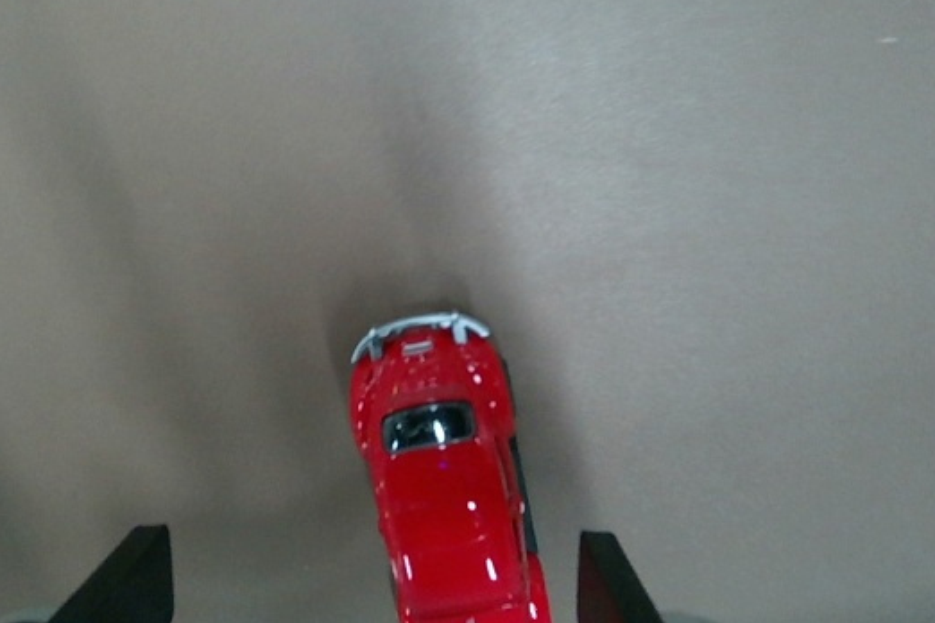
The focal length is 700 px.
[INFO] tool-frame planar fingertip move to the toy located at [432, 405]: right 1.2 cm / up 3.1 cm
[INFO] the toy located at [432, 405] depth along approach from the jaw tips: 1.3 cm
